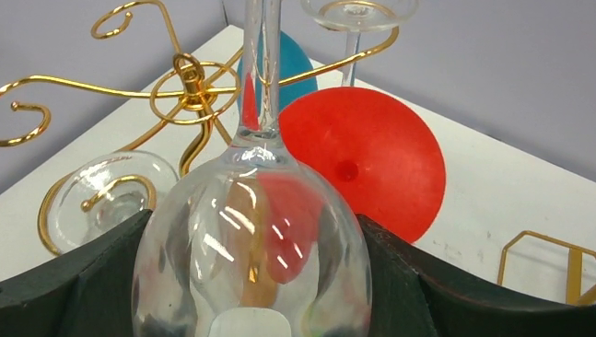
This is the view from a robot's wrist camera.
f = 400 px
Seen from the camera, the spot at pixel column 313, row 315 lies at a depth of 9.4 cm.
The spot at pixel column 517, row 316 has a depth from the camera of 5.6 cm.
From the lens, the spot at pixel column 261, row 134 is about 10.3 cm away.
